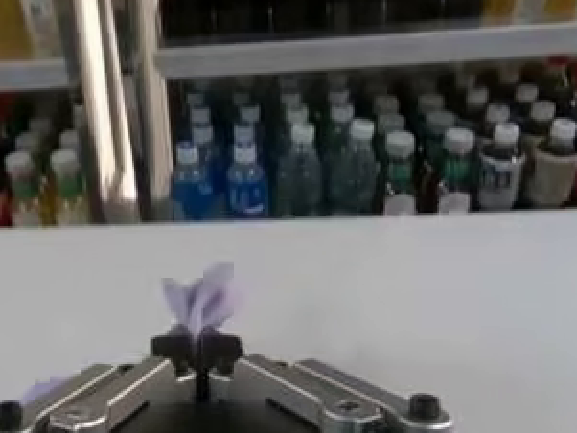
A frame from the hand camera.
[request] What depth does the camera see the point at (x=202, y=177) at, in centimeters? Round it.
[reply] Maybe 92 centimeters.
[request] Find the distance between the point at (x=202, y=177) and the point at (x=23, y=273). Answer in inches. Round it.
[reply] They're about 24 inches apart.
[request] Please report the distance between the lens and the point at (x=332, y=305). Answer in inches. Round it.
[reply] Its depth is about 12 inches.
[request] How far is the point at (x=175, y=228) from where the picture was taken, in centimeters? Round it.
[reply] Roughly 34 centimeters from the viewpoint.
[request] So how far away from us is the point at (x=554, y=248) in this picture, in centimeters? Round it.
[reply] Its depth is about 33 centimeters.
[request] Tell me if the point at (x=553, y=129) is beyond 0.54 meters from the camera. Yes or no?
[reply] Yes
